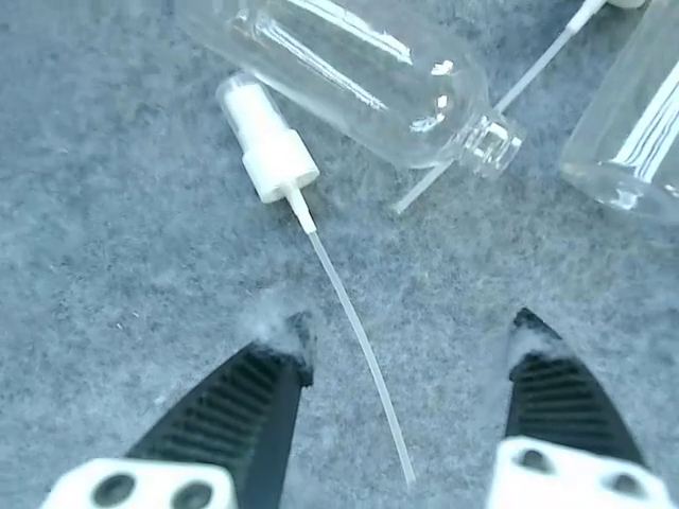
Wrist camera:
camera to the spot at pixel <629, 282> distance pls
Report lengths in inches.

6 inches.

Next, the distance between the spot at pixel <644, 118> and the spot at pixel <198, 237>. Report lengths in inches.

6 inches.

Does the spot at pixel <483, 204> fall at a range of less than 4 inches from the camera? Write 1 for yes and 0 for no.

0

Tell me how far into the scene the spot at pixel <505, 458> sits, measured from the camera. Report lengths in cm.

8 centimeters.

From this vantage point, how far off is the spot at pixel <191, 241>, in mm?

190 millimeters.

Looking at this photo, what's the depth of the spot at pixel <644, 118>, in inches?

6 inches.

